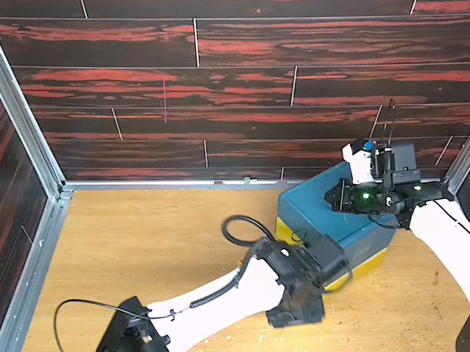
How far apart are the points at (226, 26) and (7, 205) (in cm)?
67.5
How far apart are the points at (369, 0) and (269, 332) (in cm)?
73.0
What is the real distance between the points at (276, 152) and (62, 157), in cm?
61.5
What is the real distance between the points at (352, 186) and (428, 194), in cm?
17.7
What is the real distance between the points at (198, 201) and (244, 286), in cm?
68.1
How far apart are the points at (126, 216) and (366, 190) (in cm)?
68.2
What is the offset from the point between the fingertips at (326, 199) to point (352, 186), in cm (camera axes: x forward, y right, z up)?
-10.1, 2.8, 2.0
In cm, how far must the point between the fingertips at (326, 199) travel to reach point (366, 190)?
13.8
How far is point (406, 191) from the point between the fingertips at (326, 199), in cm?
26.1
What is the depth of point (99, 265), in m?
1.06
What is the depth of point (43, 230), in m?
1.19
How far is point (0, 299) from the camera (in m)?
0.99
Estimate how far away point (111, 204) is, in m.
1.21
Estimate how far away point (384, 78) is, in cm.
98.7
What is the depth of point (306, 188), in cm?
92.0
